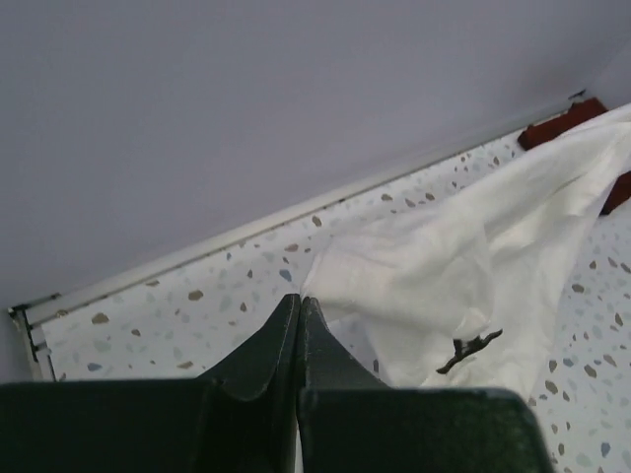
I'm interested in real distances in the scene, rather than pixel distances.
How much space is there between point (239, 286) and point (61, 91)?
303mm

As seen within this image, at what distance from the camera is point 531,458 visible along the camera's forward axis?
30mm

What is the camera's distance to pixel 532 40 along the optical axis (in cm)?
59.0

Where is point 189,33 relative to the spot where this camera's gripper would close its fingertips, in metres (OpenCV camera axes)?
(-0.099, -0.191, 0.161)

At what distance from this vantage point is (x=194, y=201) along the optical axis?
1.571 feet

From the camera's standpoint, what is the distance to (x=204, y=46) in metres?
0.32

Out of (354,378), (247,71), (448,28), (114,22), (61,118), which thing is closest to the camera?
(354,378)

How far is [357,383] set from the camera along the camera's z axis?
0.07 m

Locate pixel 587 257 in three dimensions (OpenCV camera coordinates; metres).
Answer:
(0.442, 0.030, 0.633)

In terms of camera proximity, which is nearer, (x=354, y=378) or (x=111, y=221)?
(x=354, y=378)

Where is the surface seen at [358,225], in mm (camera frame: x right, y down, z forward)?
(57, -23, 600)

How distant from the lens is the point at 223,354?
474 millimetres

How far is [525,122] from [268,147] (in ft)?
1.95

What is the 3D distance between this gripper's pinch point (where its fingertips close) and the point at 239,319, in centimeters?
37.3

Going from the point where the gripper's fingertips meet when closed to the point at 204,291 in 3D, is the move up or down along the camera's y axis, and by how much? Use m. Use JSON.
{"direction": "down", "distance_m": 0.044}

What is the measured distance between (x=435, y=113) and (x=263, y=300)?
39.5 cm

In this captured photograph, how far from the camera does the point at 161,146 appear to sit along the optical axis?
384 mm

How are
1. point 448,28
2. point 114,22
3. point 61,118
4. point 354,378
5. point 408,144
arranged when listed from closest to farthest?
point 354,378 < point 114,22 < point 61,118 < point 448,28 < point 408,144

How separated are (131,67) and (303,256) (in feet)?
1.07

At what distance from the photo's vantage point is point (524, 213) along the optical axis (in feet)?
0.92

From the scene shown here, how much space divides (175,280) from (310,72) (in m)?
0.31

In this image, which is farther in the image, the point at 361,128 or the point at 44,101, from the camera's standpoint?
the point at 361,128

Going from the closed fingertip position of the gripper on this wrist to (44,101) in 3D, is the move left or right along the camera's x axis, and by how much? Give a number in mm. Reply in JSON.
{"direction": "left", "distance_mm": 205}

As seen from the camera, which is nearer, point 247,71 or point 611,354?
point 247,71

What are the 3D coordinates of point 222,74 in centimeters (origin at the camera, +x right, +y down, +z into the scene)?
(-9.2, -15.3, 35.4)

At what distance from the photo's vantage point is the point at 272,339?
0.322 feet

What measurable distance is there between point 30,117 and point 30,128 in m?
0.01
